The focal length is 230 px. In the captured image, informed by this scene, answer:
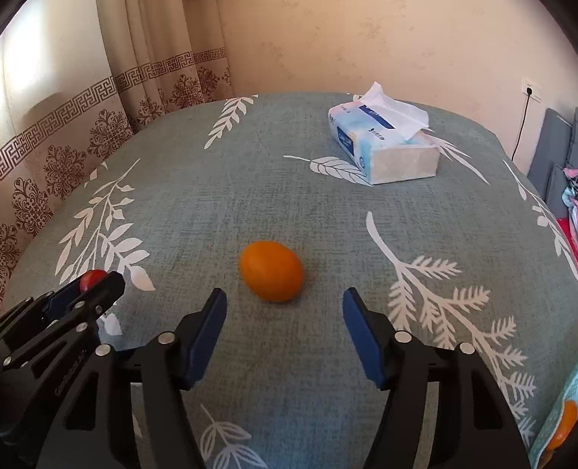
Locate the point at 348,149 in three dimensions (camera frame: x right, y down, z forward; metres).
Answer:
(0.069, -0.098, 0.249)

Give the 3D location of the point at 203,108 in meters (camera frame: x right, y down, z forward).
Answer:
(-0.173, -0.256, 0.398)

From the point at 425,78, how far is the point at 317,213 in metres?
0.997

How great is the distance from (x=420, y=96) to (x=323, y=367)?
109.5 cm

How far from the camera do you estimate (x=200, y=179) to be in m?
0.256

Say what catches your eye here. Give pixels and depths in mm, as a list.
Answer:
- orange fruit (272, 270): 138 mm
- tissue box (385, 146): 192 mm
- red fruit (92, 277): 114 mm

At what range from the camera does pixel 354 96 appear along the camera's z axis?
0.350 m

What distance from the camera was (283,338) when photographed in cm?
13.6

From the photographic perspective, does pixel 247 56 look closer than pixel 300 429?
No

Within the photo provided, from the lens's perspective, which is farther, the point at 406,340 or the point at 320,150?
the point at 320,150

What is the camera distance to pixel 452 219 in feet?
0.598

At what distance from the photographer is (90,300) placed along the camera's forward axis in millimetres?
94

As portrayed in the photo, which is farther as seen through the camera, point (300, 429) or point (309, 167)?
point (309, 167)

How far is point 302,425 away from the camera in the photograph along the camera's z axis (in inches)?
3.84

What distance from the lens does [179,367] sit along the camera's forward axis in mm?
62

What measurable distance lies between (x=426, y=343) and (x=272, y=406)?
0.339 ft

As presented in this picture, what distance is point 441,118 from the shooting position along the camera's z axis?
0.314m

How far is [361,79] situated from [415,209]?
0.882 meters
